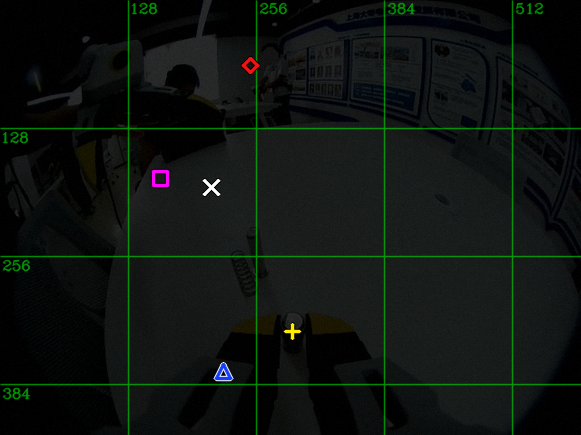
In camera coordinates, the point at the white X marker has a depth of 0.338 m.
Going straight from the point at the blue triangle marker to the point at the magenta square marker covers 0.501 m.
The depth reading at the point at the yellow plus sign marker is 0.095 m.
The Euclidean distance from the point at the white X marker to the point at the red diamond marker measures 4.668 m.
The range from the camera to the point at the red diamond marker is 3.180 m.
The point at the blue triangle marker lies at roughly 0.048 m from the camera.
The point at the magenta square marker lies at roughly 0.395 m from the camera.
